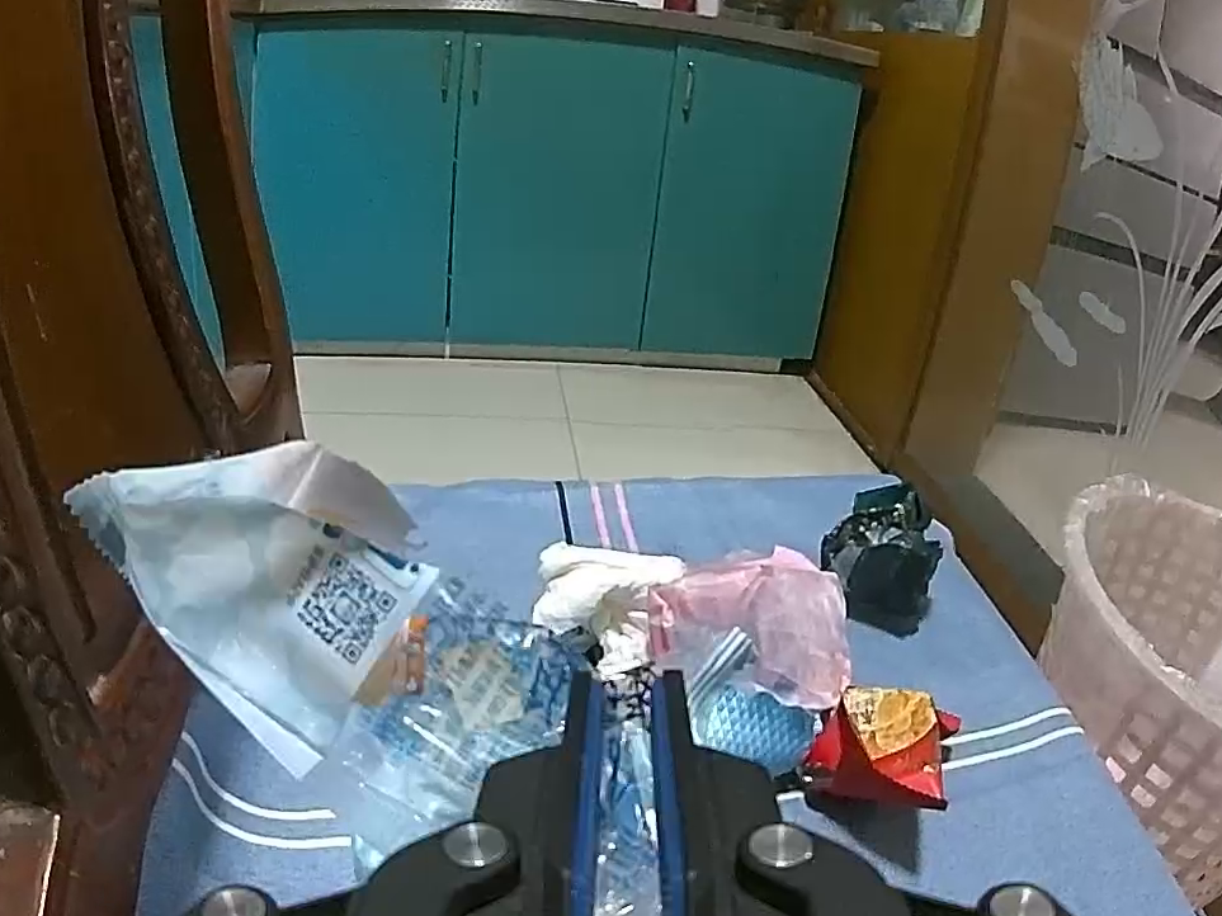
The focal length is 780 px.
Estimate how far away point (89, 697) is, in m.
0.170
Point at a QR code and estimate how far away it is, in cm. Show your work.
Pixel: (345, 604)
Edges: (308, 581), (377, 632)
Size in pixels = √((377 − 308)² + (632 − 581)²) = 86 px
Physical size ≈ 1.3 cm
Distance from the camera = focal length × physical size ÷ size in pixels = 780 × 1.3 ÷ 86 = 11.8 cm
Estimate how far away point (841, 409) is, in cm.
165.5
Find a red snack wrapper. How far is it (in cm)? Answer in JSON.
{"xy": [874, 747], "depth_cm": 27.3}
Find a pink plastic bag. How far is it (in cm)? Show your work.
Pixel: (775, 598)
Edges: (653, 587), (847, 643)
Size in pixels = √((847 − 653)² + (643 − 587)²) = 202 px
Physical size ≈ 8.5 cm
Distance from the camera = focal length × physical size ÷ size in pixels = 780 × 8.5 ÷ 202 = 32.8 cm
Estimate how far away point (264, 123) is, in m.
1.291
